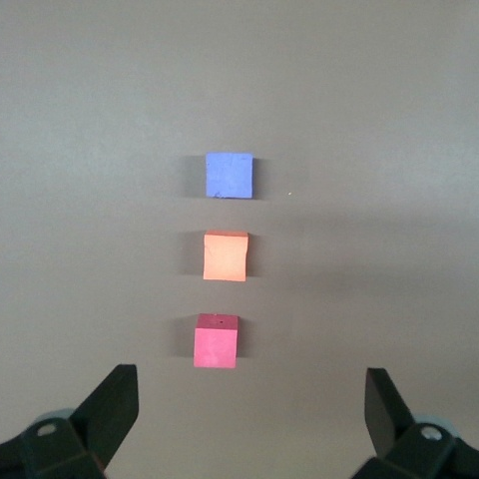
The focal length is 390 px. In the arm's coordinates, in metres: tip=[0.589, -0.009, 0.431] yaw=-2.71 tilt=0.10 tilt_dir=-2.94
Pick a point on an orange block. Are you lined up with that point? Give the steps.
Orange block: pixel (226, 246)
Spot straight below the gripper: (242, 259)
Gap right in the image ≈ -0.022 m
Gap up in the image ≈ 0.018 m
Image right, in the arm's axes = (cos(yaw), sin(yaw)) = (cos(-2.71), sin(-2.71)) = (-0.908, -0.418)
Image up, in the arm's axes = (-sin(yaw), cos(yaw)) = (0.418, -0.908)
Move = gap right * image right + gap up * image up = -0.022 * (-0.908, -0.418) + 0.018 * (0.418, -0.908) = (0.028, -0.007) m
Target = tip + move = (0.589, -0.009) + (0.028, -0.007) = (0.617, -0.016) m
Distance to move = sqrt(0.028^2 + (-0.007)^2) = 0.029 m
Lined up (within 0.02 m)? 0.029 >= 0.02, so no
